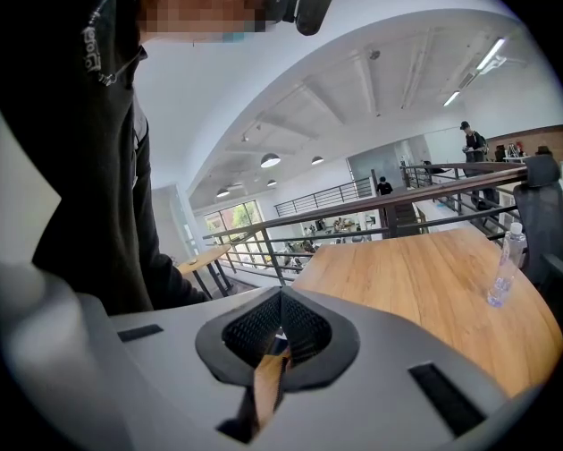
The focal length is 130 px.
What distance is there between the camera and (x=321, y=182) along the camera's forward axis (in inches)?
257.46

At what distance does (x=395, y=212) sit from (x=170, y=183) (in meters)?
3.686

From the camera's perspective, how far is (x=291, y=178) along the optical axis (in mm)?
7358

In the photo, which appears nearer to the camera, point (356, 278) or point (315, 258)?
point (356, 278)

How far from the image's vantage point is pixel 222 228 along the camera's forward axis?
6.411 meters

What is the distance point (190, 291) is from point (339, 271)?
0.616 meters

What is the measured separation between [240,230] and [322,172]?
19.226 feet

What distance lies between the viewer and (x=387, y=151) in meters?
4.491

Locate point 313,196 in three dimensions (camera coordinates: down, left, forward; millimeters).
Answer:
(-1548, -1688, 6963)

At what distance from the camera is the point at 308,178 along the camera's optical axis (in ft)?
22.340

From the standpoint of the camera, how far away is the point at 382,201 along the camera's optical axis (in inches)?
29.30

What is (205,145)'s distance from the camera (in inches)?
65.65

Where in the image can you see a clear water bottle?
(504, 265)

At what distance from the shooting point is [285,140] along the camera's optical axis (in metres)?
5.127

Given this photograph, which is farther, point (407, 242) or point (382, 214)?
point (382, 214)

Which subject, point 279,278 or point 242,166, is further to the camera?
point 242,166

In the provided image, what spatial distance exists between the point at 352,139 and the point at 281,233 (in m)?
5.878

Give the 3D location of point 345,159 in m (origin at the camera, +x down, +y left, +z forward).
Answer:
(-3.051, -2.966, 5.528)
